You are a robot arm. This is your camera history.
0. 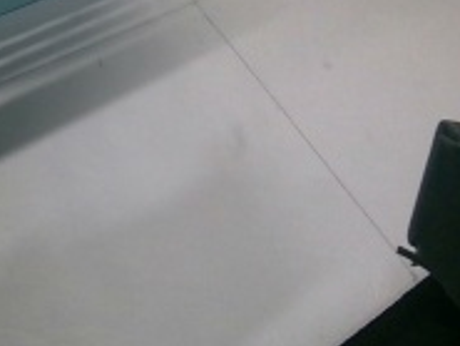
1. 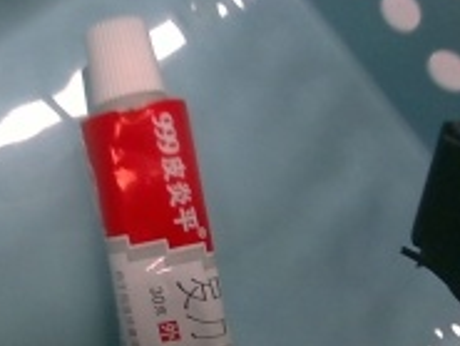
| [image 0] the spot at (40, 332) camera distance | 120 millimeters |
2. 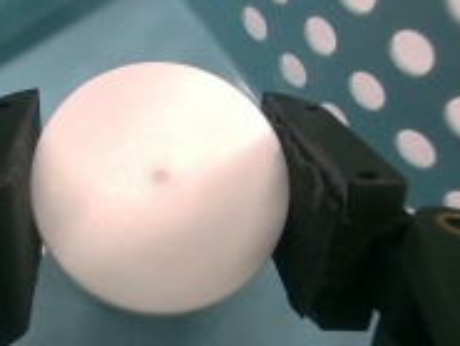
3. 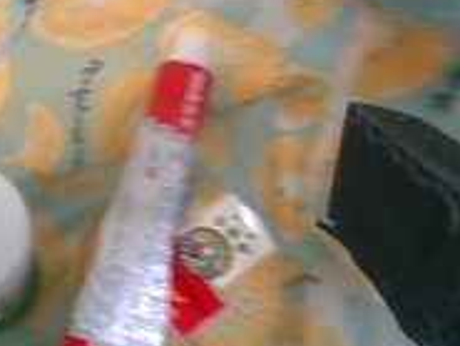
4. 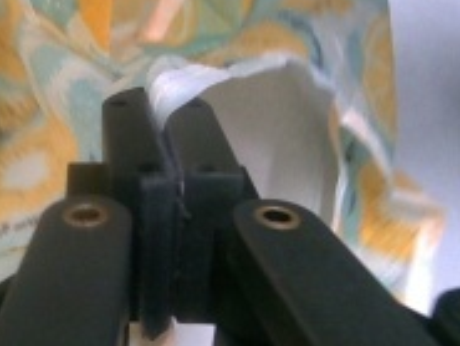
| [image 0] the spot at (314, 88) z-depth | 182 millimeters |
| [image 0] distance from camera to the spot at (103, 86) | 156 millimeters |
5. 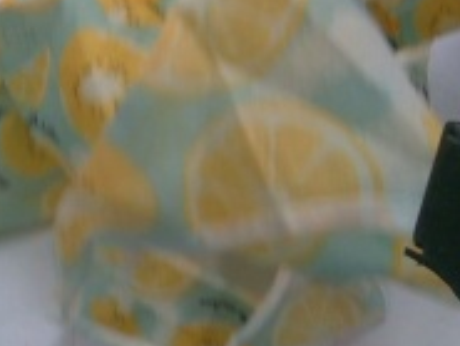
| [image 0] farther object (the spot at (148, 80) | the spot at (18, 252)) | the spot at (148, 80) |
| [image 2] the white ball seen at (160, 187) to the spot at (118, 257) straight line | 11 millimeters |
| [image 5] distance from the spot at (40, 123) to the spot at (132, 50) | 57 millimeters |
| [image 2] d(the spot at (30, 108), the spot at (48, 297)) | 57 millimeters |
